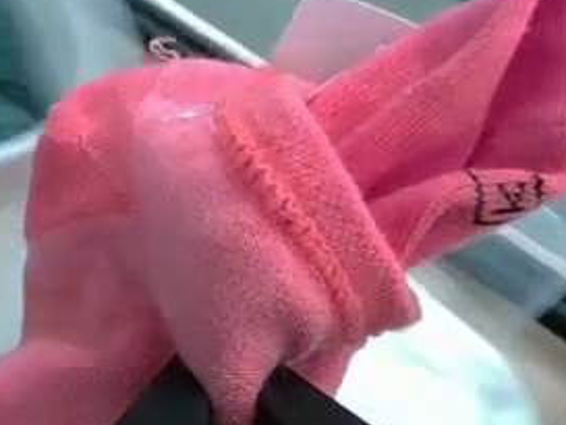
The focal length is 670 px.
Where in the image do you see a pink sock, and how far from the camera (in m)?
(280, 258), 0.093 m

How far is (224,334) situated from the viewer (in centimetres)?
8.8

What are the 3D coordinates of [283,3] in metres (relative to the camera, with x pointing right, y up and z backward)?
(-0.008, 0.480, -1.628)

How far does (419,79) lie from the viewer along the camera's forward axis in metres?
0.11

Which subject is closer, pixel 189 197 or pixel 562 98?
pixel 189 197

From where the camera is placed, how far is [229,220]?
92 millimetres

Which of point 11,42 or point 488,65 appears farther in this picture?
point 11,42

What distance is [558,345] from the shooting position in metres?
0.38

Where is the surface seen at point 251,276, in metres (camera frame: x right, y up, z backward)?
(-0.004, -0.009, -0.091)

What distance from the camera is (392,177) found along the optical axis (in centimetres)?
11.2

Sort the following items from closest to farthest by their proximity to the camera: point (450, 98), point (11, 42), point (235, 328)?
1. point (235, 328)
2. point (450, 98)
3. point (11, 42)

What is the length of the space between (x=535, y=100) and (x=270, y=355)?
0.202 feet

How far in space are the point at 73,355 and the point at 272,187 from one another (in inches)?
1.59

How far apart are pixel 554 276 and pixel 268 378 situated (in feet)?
1.09

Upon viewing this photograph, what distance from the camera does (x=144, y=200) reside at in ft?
0.32

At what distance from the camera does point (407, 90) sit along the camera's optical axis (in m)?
0.11

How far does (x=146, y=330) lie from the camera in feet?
0.32

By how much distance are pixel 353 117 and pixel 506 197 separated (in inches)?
1.09
